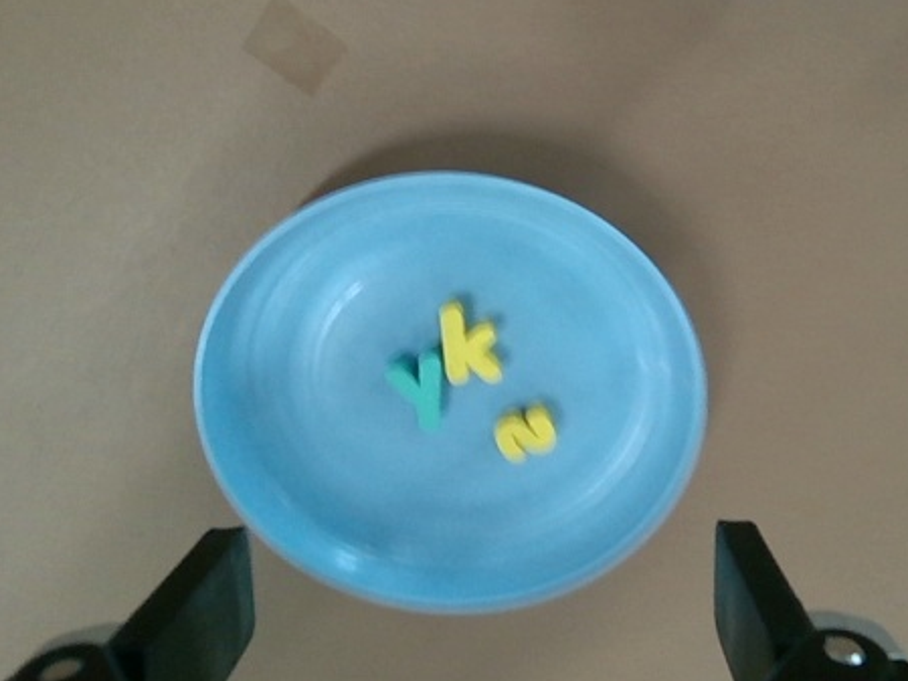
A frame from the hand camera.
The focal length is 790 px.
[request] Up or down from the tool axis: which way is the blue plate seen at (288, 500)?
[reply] down
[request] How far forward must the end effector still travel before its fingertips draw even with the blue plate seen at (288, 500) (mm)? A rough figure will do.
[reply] 156 mm
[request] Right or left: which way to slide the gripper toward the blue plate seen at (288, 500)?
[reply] left
